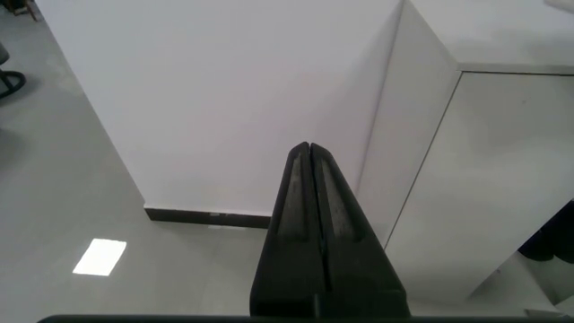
Range to the point at (524,25)? I need it in centimetres. Answer in JSON. Answer: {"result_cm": 38.9}
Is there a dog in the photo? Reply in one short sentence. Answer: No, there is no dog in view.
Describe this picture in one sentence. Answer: A dark, pointed gripper reaches forward in front of plain white panels standing on a pale grey floor.
How far off is the floor at (80,206) from whoever took this picture? I need it in centimetres. Answer in JSON. Answer: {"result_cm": 107.6}
The point at (185,283) — depth? I need it in centimetres. Answer in JSON. Answer: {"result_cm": 89.6}
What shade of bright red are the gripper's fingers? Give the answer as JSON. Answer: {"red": false, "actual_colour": "black"}
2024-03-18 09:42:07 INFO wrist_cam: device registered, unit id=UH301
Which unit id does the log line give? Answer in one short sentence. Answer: The unit id is UH301.
What's the distance from my viewpoint to the point at (157,178)? I need it in centimetres. Answer in JSON. Answer: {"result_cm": 88.4}
